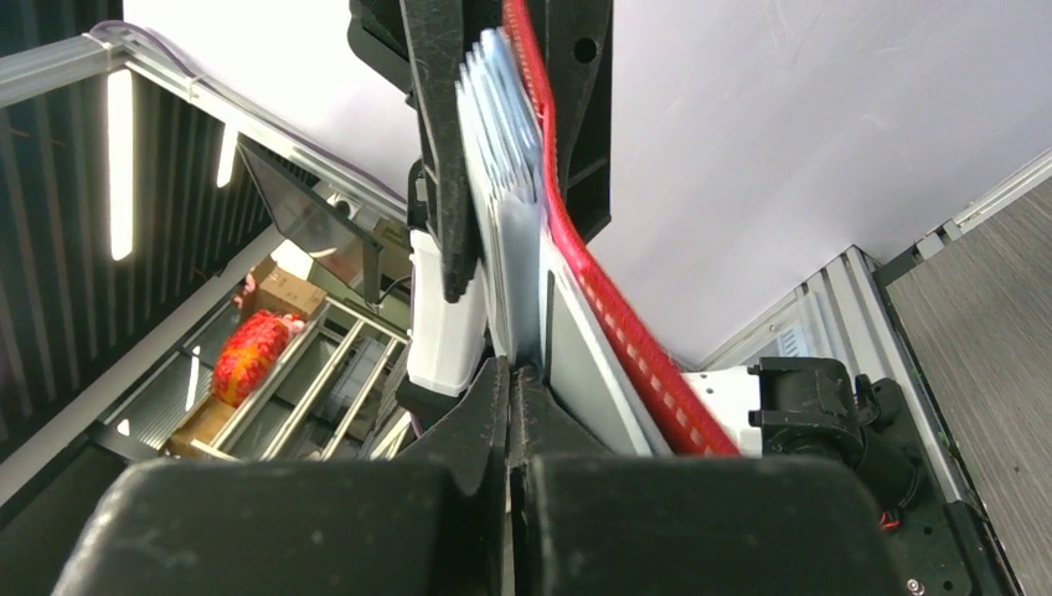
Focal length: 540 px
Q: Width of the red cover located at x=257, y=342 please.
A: 1.2 ft
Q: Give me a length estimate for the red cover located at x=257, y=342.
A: 2.3 ft
